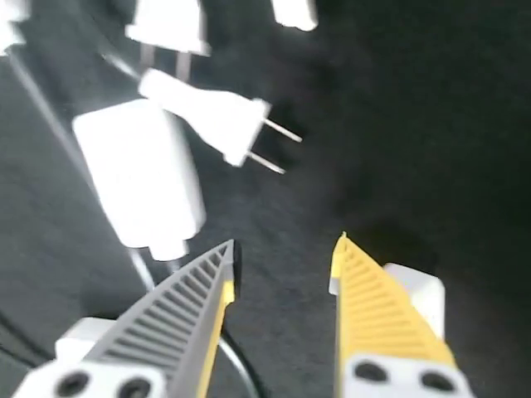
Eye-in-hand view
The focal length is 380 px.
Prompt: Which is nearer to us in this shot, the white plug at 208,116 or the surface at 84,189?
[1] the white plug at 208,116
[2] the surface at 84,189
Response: [1]

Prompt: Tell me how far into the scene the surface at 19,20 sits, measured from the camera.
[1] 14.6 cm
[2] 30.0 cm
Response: [1]

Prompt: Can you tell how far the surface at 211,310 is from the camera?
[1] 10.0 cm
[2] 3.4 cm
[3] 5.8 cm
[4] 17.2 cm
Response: [1]

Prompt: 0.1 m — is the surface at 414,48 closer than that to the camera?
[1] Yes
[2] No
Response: [2]

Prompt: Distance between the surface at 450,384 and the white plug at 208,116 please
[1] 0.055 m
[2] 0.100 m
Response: [2]

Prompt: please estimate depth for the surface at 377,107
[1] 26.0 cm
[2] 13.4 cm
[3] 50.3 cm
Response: [2]

